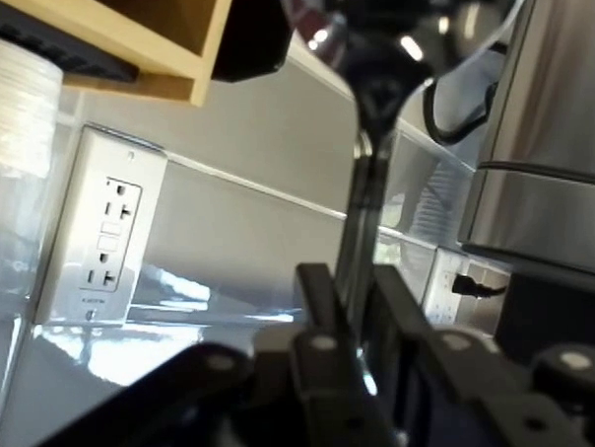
Farther one, point [493, 382] or the silver spoon near [367, 198]?
The silver spoon near [367, 198]
Next, the distance between the silver spoon near [367, 198] and point [493, 382].
51 mm
distance camera point [4, 230]
361 mm
How far would I have to move to get from point [498, 409] to point [582, 148] in a straight line?
326 mm
Is point [165, 7] less than 410 mm out from the lens?
Yes
What's nearer the camera in this picture, point [582, 148] or point [498, 409]?
Point [498, 409]
How far is point [56, 66] away from point [4, 230]?
138 mm
